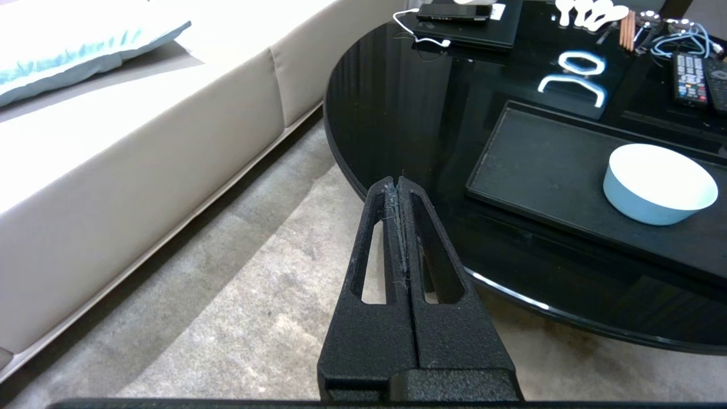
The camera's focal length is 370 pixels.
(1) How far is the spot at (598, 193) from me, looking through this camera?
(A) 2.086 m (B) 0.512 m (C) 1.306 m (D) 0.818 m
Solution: (B) 0.512 m
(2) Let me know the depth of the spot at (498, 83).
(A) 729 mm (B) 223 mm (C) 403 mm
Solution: (A) 729 mm
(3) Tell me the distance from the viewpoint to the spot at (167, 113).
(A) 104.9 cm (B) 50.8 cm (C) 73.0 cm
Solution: (C) 73.0 cm
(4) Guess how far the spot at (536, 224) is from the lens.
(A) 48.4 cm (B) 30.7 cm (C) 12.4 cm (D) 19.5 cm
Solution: (A) 48.4 cm
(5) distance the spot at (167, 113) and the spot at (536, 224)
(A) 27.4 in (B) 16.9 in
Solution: (A) 27.4 in
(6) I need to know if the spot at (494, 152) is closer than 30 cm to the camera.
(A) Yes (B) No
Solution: (B) No
